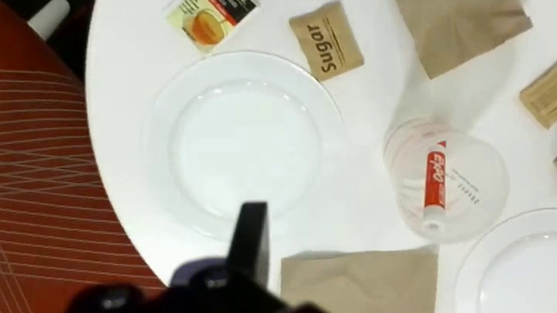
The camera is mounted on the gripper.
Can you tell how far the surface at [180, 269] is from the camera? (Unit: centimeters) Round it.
56
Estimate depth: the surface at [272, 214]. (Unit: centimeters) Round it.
56
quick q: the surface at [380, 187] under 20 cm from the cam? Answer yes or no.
no
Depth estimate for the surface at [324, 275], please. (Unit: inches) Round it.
23
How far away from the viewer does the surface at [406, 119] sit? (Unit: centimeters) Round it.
54
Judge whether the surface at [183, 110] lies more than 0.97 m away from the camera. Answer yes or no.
no
